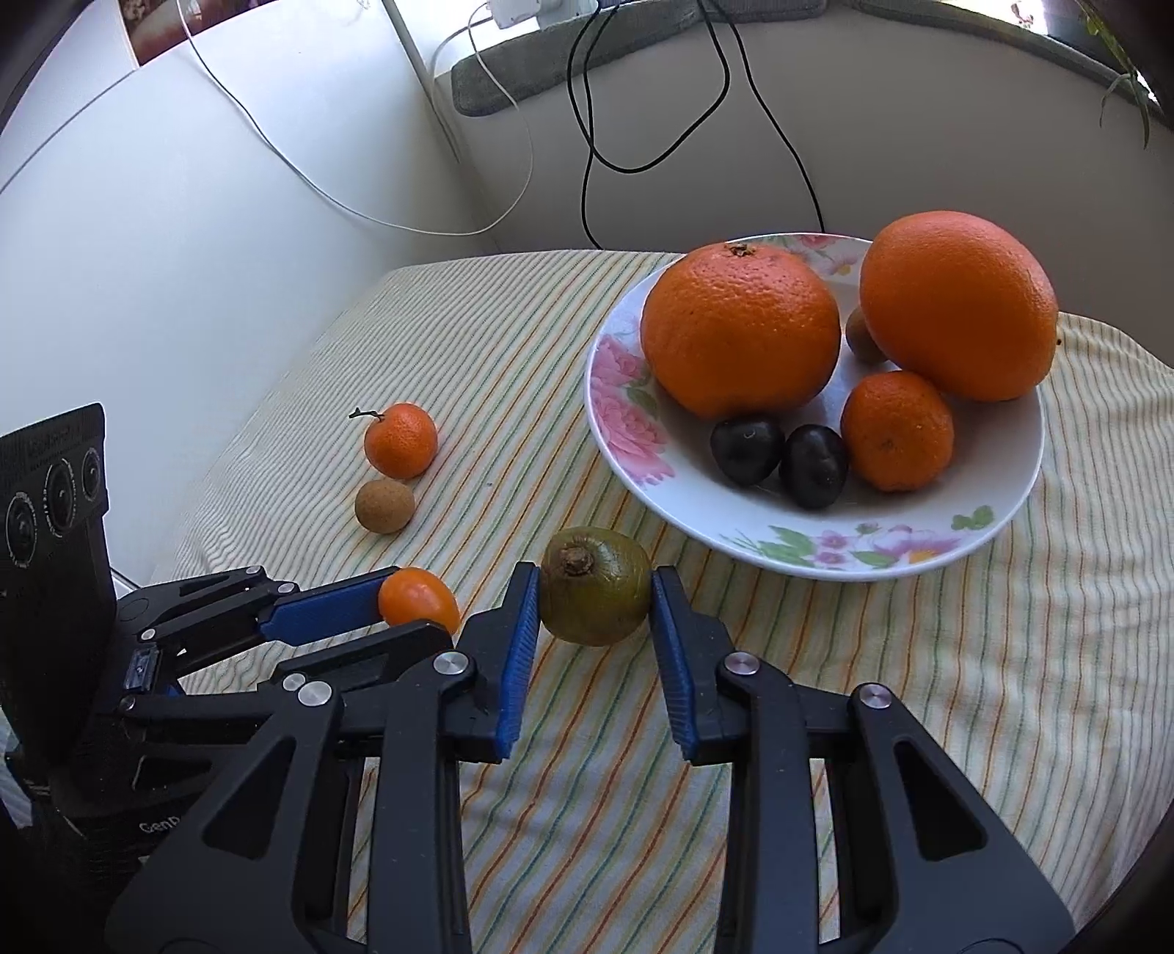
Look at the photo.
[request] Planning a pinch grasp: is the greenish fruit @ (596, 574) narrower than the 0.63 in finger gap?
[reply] no
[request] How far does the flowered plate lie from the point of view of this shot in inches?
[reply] roughly 4.2 in
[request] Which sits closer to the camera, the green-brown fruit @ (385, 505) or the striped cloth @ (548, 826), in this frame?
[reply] the striped cloth
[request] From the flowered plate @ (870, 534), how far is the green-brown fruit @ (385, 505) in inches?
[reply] roughly 7.1 in
